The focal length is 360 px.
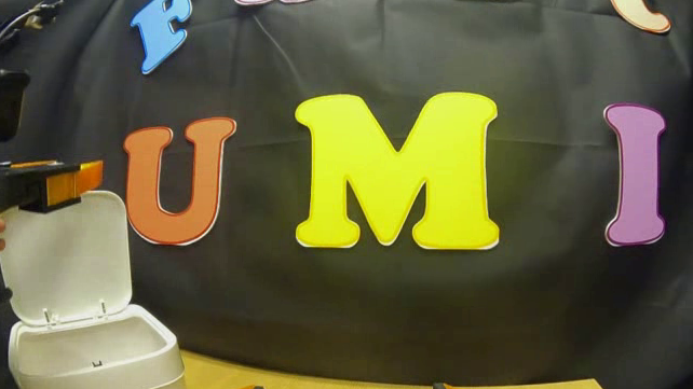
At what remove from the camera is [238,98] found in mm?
703

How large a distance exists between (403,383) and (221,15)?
3.522 feet

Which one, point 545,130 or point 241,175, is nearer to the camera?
point 545,130

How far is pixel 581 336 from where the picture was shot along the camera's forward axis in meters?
0.500

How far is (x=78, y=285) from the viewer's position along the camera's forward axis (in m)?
0.365

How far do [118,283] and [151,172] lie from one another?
0.412m

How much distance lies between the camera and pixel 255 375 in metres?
0.637

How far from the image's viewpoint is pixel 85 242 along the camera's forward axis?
14.84 inches

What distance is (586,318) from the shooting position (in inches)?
19.51

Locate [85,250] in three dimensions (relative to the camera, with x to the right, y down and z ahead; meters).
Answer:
(-0.367, 0.073, 0.377)

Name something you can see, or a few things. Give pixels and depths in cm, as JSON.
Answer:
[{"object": "white garbage bin", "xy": [96, 376], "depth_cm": 23.0}]

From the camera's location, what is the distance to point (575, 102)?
51.0 cm

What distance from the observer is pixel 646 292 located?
0.457 metres

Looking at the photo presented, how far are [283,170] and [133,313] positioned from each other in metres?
0.393

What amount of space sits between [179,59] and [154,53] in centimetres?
12.6

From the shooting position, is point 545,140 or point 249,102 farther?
point 249,102

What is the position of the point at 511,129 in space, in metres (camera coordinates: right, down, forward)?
(0.280, -0.135, 0.538)
